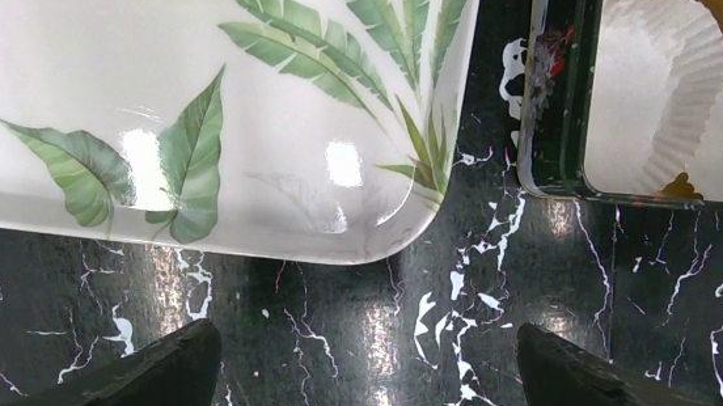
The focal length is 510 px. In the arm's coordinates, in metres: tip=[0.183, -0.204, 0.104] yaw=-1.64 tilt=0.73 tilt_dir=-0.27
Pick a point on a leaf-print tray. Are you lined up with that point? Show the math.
Leaf-print tray: pixel (258, 104)
Going straight down, the gripper lands at: (337, 279)
Error right in the picture ≈ -0.035 m
Error up in the picture ≈ 0.078 m
Picture right, in the arm's axes = (cos(yaw), sin(yaw)) = (cos(-1.64), sin(-1.64)) = (-0.069, -0.998)
Picture up, in the arm's axes = (-sin(yaw), cos(yaw)) = (0.998, -0.069)
Move = error right * picture right + error up * picture up = -0.035 * (-0.069, -0.998) + 0.078 * (0.998, -0.069) = (0.080, 0.030) m
New position = tip + move = (0.183, -0.204) + (0.080, 0.030) = (0.263, -0.174) m
Length of the move = sqrt(0.080^2 + 0.030^2) = 0.085 m
Lined up (within 0.02 m)? 0.085 >= 0.02, so no
